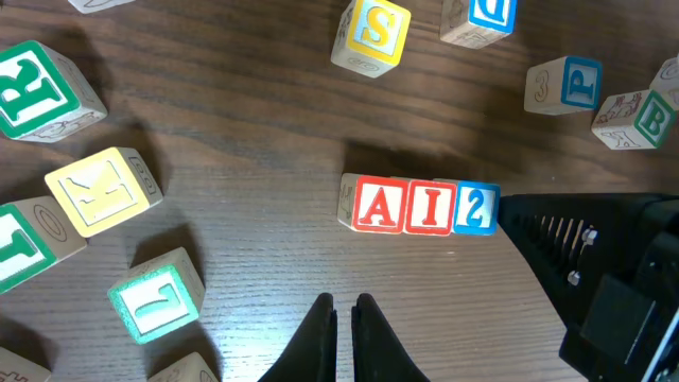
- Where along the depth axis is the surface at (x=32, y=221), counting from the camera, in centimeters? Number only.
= 14.1
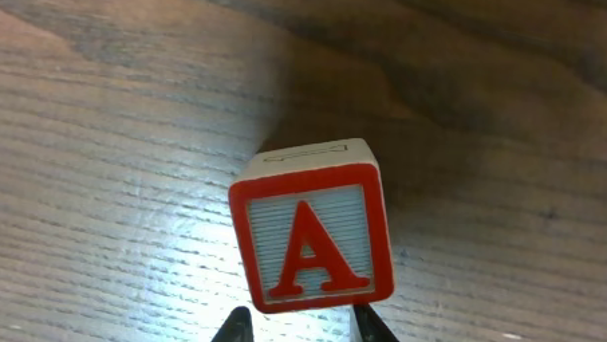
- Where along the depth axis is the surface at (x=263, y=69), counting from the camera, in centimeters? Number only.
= 10.7
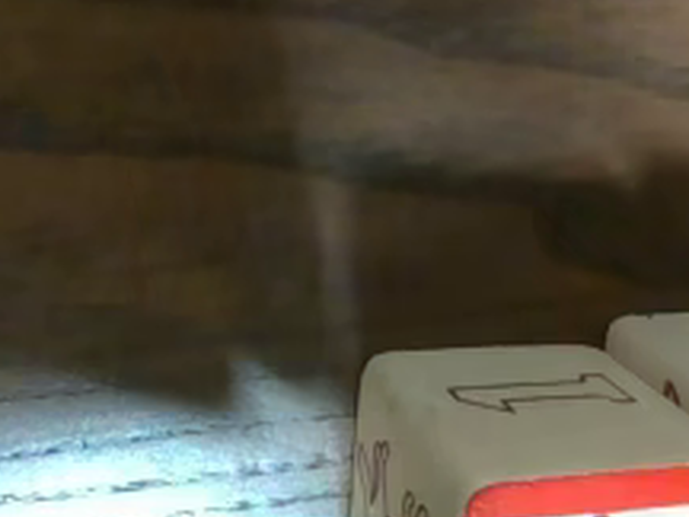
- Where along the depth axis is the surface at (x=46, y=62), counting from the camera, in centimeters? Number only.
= 9.5
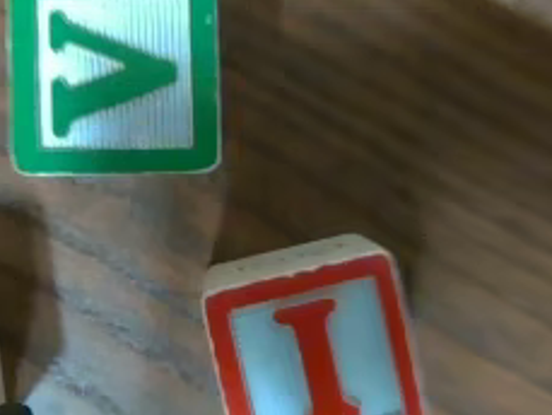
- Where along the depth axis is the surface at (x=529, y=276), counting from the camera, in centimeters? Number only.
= 15.0
